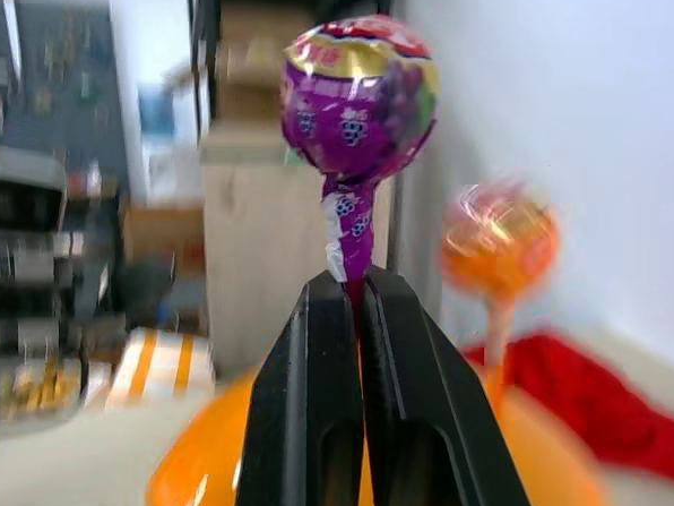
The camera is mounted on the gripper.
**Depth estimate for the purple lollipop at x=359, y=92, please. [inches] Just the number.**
3.1

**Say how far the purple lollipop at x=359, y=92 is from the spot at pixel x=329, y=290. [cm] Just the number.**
3.6

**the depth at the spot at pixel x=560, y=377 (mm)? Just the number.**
463

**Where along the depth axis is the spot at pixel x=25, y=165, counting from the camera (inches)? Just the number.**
8.9

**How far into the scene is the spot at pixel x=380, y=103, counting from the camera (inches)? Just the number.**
3.2

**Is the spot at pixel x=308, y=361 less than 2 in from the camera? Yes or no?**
no

